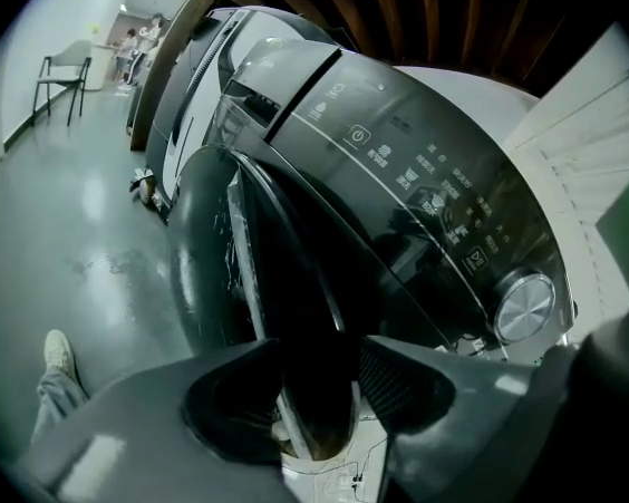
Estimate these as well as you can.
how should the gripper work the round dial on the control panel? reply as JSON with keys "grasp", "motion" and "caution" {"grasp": "pinch the dial's rim on opposite sides", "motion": "rotate about the dial's own axis without pulling", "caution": "use light force and avoid scraping the glossy panel"}
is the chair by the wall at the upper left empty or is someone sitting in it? empty
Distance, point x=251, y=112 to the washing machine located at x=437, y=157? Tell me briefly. Estimated: 22.2 cm.
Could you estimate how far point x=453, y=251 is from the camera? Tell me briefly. Close to 10.6 cm.
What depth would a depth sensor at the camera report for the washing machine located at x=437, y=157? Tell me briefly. Around 9.8 cm.
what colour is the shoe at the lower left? The shoe is off-white.
